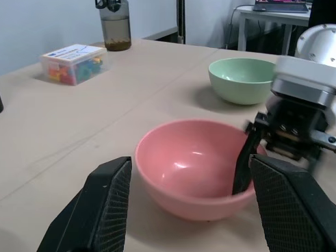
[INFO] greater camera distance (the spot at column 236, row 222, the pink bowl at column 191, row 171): The pink bowl at column 191, row 171.
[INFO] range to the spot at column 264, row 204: 9.0 cm.
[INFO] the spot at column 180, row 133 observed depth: 32.8 cm.
